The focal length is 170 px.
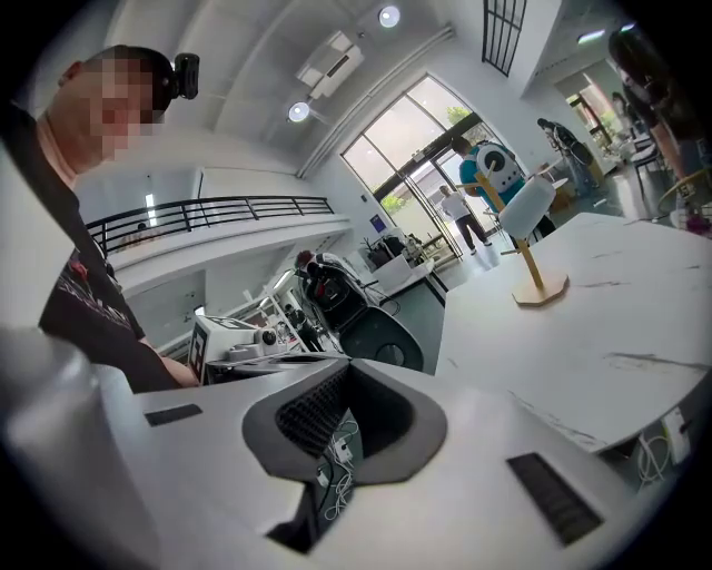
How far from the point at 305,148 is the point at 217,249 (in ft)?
14.209

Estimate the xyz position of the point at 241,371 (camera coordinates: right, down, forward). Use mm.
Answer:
(-96, 79, 121)

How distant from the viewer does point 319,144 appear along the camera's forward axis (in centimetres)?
399.5

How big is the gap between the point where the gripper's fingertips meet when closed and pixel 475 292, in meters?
0.647

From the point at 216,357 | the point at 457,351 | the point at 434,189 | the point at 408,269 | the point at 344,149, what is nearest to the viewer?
the point at 216,357

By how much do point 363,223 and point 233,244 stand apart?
137.41 inches

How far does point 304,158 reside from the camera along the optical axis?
456.0 cm

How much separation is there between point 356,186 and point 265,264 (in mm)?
3317

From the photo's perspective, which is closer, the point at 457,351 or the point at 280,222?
the point at 457,351

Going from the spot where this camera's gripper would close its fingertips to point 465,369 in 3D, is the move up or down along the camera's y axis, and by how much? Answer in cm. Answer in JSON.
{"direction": "down", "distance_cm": 14.2}

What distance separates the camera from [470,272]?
2.746 metres

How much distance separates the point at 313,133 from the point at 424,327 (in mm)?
5892

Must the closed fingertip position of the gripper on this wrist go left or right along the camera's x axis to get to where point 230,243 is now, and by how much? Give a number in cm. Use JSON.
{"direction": "left", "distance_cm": 202.2}

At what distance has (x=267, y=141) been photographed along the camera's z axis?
3694 millimetres

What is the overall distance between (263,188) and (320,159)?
2178 mm

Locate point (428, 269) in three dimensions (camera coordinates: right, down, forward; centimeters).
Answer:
(70.9, -9.8, 148.2)

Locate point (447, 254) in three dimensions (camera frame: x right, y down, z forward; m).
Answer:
(2.445, -0.671, 3.960)

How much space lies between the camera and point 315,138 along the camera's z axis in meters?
4.137

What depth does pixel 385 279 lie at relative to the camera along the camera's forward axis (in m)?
1.838

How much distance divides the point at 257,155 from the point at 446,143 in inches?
193.87

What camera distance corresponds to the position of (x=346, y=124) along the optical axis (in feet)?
11.772

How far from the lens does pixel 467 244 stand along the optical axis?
342.7 cm

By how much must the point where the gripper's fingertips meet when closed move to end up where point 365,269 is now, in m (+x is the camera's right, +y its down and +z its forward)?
(0.380, -0.359, 4.732)

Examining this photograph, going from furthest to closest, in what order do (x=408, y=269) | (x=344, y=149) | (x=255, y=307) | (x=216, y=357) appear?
(x=344, y=149), (x=255, y=307), (x=408, y=269), (x=216, y=357)

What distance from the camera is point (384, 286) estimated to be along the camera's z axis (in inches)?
73.18

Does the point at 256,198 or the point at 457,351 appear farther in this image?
the point at 256,198

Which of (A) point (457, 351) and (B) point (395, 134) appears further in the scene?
(B) point (395, 134)
